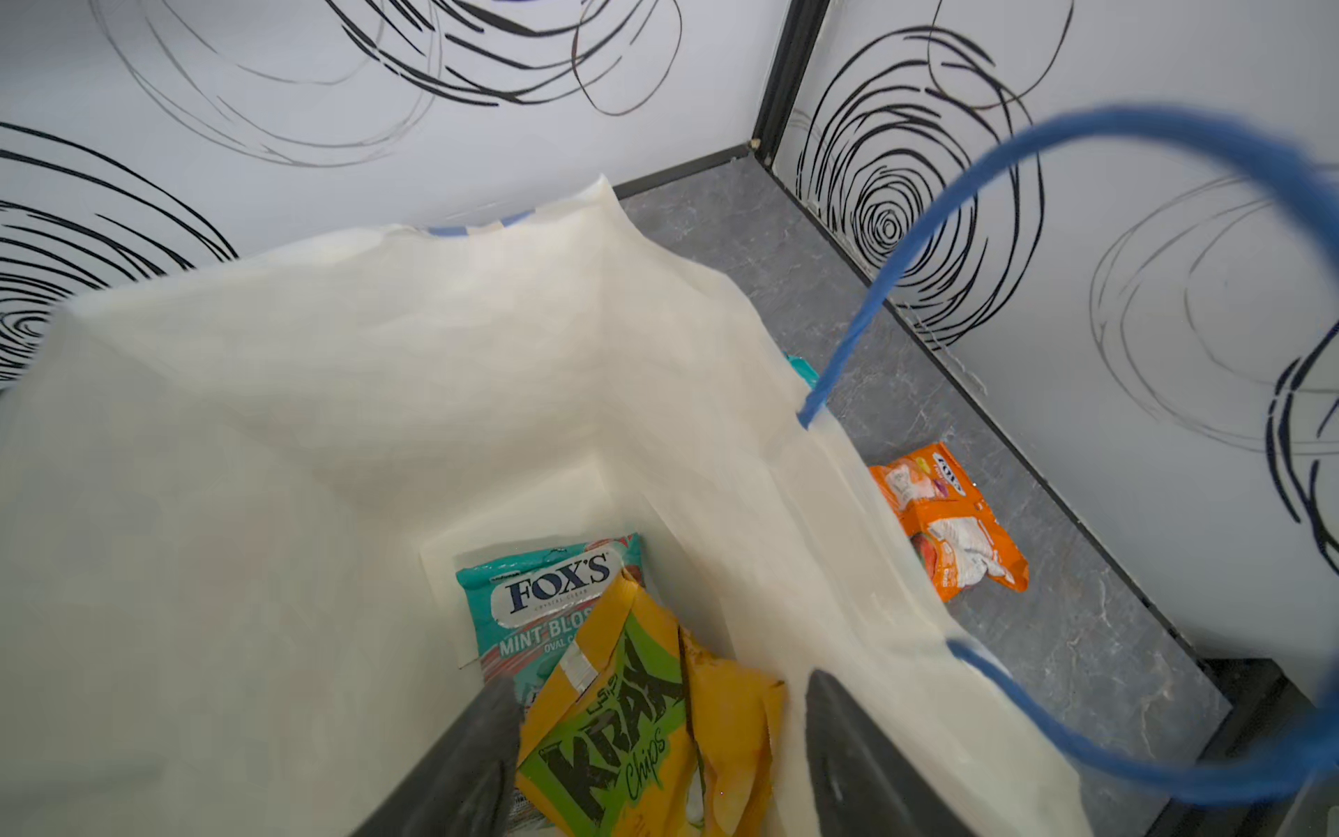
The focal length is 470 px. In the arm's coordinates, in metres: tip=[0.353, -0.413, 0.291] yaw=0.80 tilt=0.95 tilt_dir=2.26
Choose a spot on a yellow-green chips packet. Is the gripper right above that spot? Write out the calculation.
Yellow-green chips packet: pixel (630, 724)
Going straight down, the gripper lands at: (609, 688)
Gap right in the picture ≈ 0.013 m
Gap up in the picture ≈ -0.019 m
Picture right, in the arm's axes = (cos(yaw), sin(yaw)) = (cos(0.80), sin(0.80)) = (0.697, 0.717)
Picture up, in the arm's axes = (-sin(yaw), cos(yaw)) = (-0.717, 0.697)
Move = gap right * picture right + gap up * picture up = 0.013 * (0.697, 0.717) + (-0.019) * (-0.717, 0.697) = (0.023, -0.004) m
Target = tip + move = (0.353, -0.413) + (0.023, -0.004) = (0.376, -0.417) m
Distance to move = sqrt(0.023^2 + (-0.004)^2) = 0.023 m
Lined up (within 0.02 m)? 0.023 >= 0.02, so no
